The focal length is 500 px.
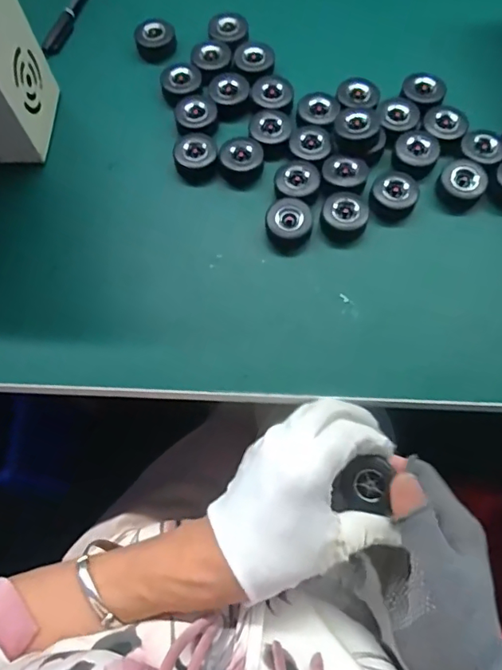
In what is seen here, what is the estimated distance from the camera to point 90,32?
0.494 metres

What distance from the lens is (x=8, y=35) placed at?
0.372 meters

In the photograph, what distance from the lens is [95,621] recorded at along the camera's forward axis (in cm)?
31.4

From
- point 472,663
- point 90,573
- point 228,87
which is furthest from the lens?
point 228,87

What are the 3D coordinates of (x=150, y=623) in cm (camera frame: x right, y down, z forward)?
(-6.3, 18.2, 31.4)

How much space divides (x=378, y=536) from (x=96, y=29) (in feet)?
1.716

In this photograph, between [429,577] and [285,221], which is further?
[285,221]

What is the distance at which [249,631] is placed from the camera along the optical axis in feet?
1.033

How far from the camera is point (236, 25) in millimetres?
468

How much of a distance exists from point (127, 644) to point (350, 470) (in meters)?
0.176

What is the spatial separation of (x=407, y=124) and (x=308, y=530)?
336 millimetres

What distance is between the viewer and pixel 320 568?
12.03 inches

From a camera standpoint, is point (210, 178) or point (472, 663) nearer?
point (472, 663)

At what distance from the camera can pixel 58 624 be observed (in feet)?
1.027

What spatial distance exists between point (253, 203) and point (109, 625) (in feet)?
1.066

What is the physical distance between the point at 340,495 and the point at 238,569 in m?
0.085

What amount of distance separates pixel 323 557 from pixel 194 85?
39.9cm

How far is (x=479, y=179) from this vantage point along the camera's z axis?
399 millimetres

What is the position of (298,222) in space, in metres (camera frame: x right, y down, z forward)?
(0.038, -0.089, 0.394)

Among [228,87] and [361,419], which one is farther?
[228,87]

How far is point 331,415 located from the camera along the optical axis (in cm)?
33.8

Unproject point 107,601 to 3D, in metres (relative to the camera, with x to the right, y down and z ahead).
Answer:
(-0.090, 0.168, 0.313)

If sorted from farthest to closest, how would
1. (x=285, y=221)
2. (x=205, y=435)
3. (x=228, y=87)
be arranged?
(x=205, y=435) > (x=228, y=87) > (x=285, y=221)
